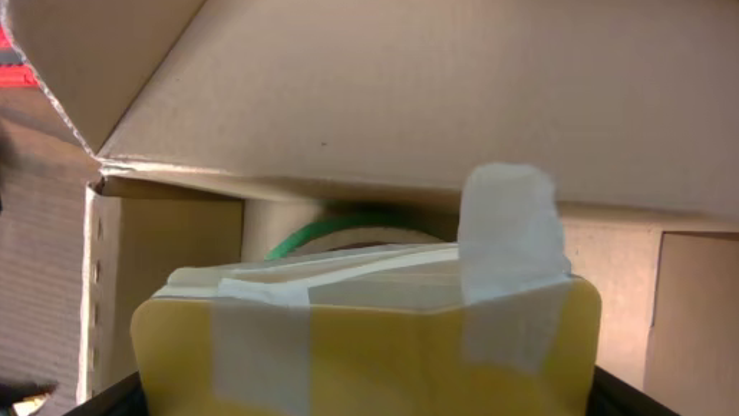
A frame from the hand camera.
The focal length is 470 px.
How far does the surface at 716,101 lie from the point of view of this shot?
approximately 12.6 cm

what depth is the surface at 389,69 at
approximately 13.4 cm

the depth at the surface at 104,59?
approximately 11.1 cm

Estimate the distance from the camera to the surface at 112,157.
approximately 10.8 cm

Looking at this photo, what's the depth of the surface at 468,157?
approximately 11.0 cm

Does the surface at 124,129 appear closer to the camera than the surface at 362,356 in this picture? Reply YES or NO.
NO

